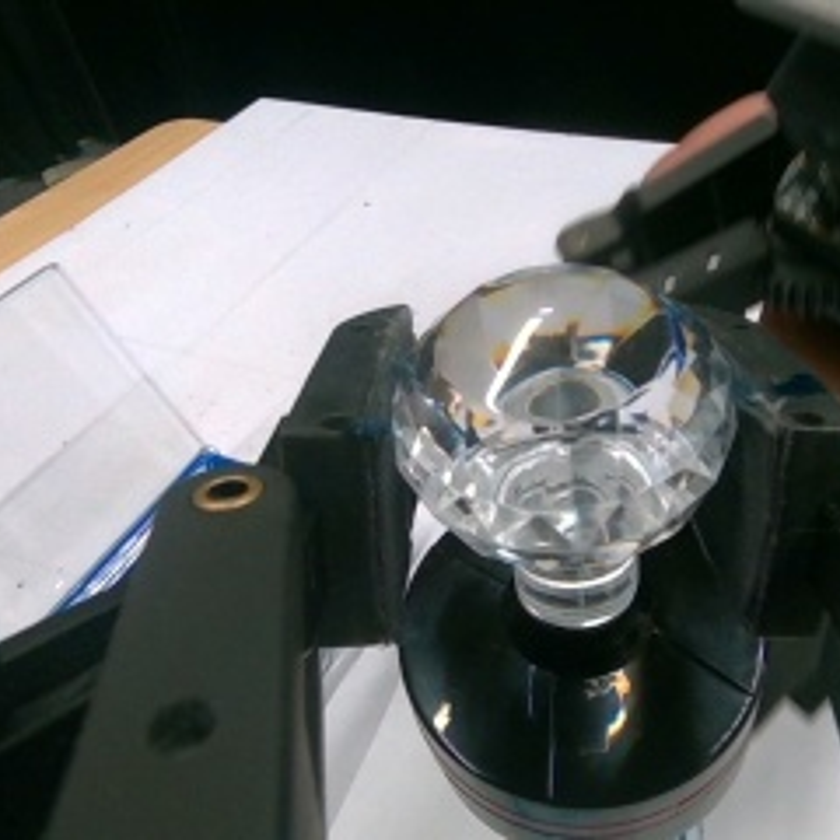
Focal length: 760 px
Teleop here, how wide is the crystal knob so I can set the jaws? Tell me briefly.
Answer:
Around 0.038 metres across.
